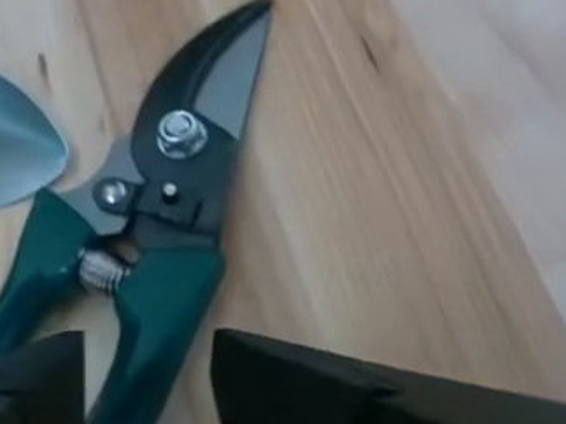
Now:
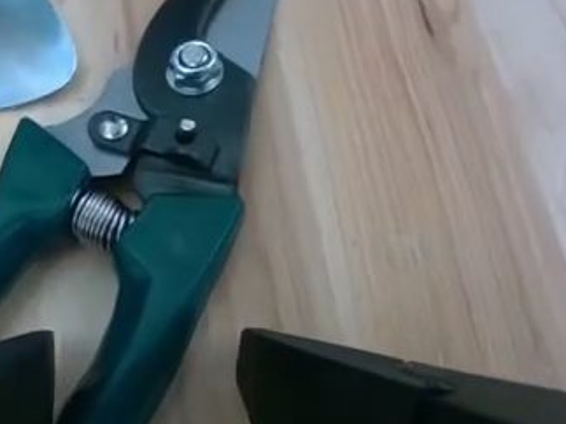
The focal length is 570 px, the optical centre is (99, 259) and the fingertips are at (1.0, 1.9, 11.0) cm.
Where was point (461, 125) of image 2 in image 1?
[414, 144]
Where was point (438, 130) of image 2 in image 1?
[394, 152]
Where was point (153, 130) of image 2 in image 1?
[144, 194]
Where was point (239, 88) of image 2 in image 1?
[222, 148]
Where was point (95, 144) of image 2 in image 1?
[99, 207]
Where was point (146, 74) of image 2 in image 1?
[140, 143]
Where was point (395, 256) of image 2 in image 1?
[368, 274]
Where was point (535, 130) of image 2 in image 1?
[483, 137]
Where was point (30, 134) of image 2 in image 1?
[45, 202]
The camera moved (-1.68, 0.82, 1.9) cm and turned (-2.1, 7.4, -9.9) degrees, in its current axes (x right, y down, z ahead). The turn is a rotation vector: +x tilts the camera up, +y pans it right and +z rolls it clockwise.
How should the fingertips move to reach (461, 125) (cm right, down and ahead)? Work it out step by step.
In image 1: (414, 144)
Lens distortion: small
With the camera's turn undone = (414, 144) rotated by (2.1, -7.4, 9.9) degrees = (341, 177)
Shift in x = 341 − 461 = -120 px
Pixels from centre = 341 − 99 = 242 px
Depth = (focal length × move right − pixels from centre × move ahead) ÷ shift = (570 × (-1.68) − 242 × 1.9) ÷ (-120) = (-957.6 − 459.8) ÷ (-120) = -1417.4 ÷ (-120) = 11.8 cm
Right of the camera = (x − centre x) × depth ÷ focal length = (461 − 99) × 11.8 ÷ 570 = 7.5 cm
Down from the camera = (y − centre y) × depth ÷ focal length = (125 − 259) × 11.8 ÷ 570 = -2.8 cm
Offset = (right, down, depth) − fingertips = (7.5, -2.8, 11.8) − (1.0, 1.9, 11.0) = (6.5, -4.7, 0.8) cm
Between the fingers? no
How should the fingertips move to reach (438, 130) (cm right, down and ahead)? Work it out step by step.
In image 1: (394, 152)
Lens distortion: small
With the camera's turn undone = (394, 152) rotated by (2.1, -7.4, 9.9) degrees = (322, 181)
Shift in x = 322 − 438 = -116 px
Pixels from centre = 322 − 99 = 223 px
Depth = (focal length × move right − pixels from centre × move ahead) ÷ shift = (570 × (-1.68) − 223 × 1.9) ÷ (-116) = (-957.6 − 423.7) ÷ (-116) = -1381.3 ÷ (-116) = 11.9 cm
Right of the camera = (x − centre x) × depth ÷ focal length = (438 − 99) × 11.9 ÷ 570 = 7.1 cm
Down from the camera = (y − centre y) × depth ÷ focal length = (130 − 259) × 11.9 ÷ 570 = -2.7 cm
Offset = (right, down, depth) − fingertips = (7.1, -2.7, 11.9) − (1.0, 1.9, 11.0) = (6.1, -4.6, 0.9) cm
Between the fingers? no
